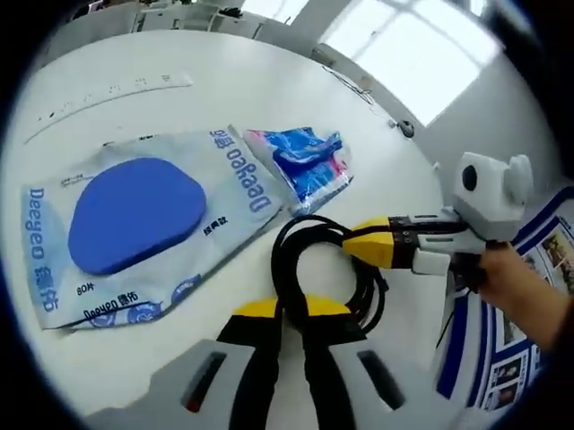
Is distance camera to the point at x=316, y=144 smaller than 50cm? Yes.
Estimate, in the real 3D scene, the distance from the point at x=357, y=70 to the point at x=434, y=247. Tell me briefly. About 234.1cm.
Which is farther away in this picture, the point at x=357, y=70 or the point at x=379, y=201? Answer in a sentence. It's the point at x=357, y=70.
